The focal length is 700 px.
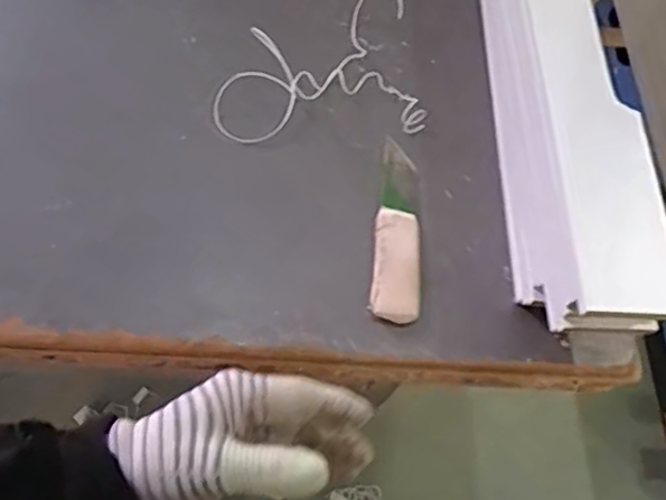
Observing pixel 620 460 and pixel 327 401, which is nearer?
pixel 327 401

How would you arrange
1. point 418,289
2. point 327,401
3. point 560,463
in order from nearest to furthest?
point 327,401, point 418,289, point 560,463

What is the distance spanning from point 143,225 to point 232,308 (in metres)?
0.131

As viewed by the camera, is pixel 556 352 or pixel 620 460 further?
pixel 620 460

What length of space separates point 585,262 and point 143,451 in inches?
15.37

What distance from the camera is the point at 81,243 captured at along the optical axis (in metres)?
0.676

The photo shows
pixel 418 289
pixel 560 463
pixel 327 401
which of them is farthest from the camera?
pixel 560 463

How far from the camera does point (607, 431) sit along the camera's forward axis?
1502 millimetres

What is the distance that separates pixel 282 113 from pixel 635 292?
0.379 meters

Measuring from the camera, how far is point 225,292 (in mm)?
743

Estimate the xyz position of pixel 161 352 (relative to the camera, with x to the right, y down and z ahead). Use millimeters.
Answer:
(-162, 97, 651)

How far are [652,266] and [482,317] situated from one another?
167 millimetres

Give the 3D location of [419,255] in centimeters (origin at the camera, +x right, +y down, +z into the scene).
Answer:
(8.4, 0.5, 71.4)

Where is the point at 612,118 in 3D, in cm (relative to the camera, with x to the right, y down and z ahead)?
(24.1, -11.5, 64.5)

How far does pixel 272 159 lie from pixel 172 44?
0.605 feet

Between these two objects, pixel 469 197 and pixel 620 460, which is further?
pixel 620 460

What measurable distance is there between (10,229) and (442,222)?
432 mm

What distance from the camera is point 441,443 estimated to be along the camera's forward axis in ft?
4.517

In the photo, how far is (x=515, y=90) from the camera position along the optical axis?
747 mm

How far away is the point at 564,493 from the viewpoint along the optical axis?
1.441m

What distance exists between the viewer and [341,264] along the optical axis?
76.4cm

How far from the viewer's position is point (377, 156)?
2.508 feet

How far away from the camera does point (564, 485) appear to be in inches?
56.80
